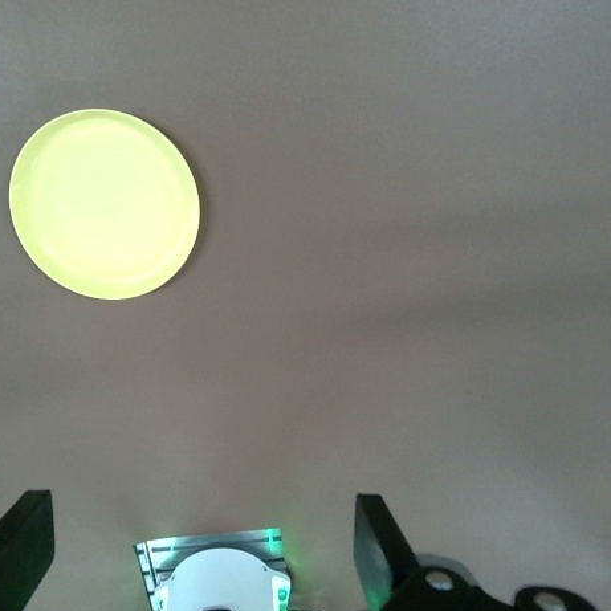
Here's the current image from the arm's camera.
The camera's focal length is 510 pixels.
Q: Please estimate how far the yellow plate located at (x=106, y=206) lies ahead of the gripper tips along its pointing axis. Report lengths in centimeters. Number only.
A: 36.4
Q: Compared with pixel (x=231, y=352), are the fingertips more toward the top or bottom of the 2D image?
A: bottom
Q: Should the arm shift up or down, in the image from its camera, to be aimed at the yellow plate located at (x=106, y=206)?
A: up
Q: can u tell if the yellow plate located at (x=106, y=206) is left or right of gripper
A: left
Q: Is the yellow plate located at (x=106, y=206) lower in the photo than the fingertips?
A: no
